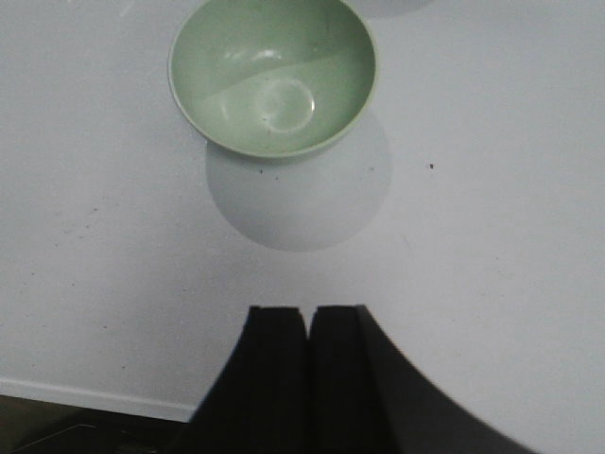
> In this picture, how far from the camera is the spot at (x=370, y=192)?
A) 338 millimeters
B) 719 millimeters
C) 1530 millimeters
A
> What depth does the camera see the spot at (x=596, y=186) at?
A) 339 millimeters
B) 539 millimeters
A
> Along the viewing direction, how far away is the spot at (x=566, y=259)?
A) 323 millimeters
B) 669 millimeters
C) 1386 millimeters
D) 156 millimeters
A
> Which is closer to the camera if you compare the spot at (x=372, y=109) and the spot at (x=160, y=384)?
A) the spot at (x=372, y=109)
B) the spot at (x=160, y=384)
B
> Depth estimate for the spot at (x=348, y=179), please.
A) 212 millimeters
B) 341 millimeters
B
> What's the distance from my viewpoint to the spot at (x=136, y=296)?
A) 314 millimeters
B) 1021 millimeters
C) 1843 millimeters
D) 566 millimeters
A
